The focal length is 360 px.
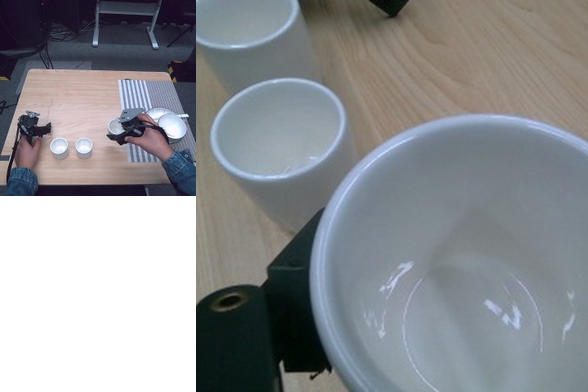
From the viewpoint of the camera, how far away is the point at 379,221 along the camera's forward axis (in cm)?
8.5

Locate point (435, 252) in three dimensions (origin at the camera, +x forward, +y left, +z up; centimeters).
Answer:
(9.6, -1.2, -1.5)

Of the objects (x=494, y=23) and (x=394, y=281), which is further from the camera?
(x=494, y=23)

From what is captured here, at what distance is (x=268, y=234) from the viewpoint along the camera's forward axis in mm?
225

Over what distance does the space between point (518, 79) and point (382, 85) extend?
0.108 meters

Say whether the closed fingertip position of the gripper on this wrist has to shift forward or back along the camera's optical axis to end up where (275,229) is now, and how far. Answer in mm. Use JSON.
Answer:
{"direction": "forward", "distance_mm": 117}

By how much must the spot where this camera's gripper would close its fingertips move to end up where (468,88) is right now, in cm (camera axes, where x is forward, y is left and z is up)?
(16.2, -3.4, 9.0)

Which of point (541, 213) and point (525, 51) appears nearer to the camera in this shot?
point (541, 213)

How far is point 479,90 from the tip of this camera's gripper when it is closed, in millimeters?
189

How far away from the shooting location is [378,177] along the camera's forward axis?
0.266ft

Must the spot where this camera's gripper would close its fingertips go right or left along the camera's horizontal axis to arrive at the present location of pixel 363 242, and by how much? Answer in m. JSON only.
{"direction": "left", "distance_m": 0.032}

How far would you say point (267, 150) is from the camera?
0.678ft

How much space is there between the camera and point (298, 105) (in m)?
0.197

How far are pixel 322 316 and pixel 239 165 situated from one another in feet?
0.456

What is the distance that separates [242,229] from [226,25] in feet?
0.410

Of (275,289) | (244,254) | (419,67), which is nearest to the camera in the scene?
(275,289)

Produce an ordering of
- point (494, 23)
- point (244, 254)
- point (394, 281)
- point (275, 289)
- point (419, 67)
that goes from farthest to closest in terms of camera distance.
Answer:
point (494, 23), point (419, 67), point (244, 254), point (394, 281), point (275, 289)

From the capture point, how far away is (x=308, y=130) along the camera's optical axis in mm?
207

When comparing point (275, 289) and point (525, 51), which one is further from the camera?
point (525, 51)

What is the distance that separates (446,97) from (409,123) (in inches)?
1.52

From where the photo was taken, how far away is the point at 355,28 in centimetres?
31.6

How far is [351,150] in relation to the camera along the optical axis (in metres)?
0.186

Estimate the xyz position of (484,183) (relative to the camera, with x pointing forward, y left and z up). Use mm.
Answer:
(88, -24, 3)

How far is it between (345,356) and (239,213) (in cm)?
19.4

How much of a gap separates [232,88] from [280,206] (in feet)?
0.321

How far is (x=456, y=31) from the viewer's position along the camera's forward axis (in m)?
0.308

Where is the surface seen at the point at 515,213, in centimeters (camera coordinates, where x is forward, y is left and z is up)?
(8.9, -3.2, -0.4)
